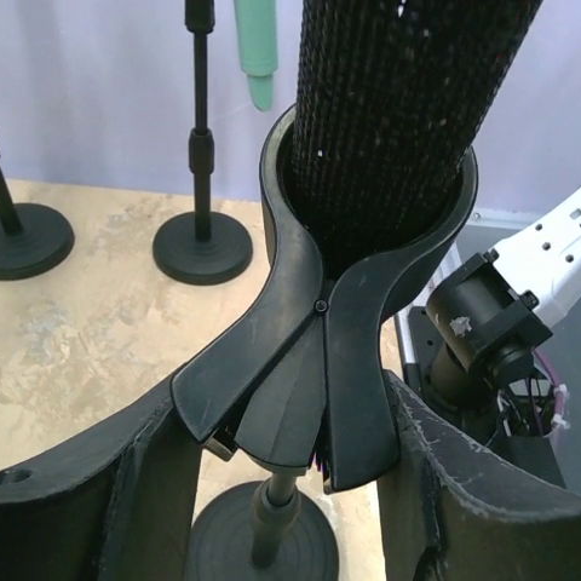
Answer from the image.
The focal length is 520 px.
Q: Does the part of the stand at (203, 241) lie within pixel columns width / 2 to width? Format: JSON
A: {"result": "no"}
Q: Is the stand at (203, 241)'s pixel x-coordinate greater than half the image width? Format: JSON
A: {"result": "no"}
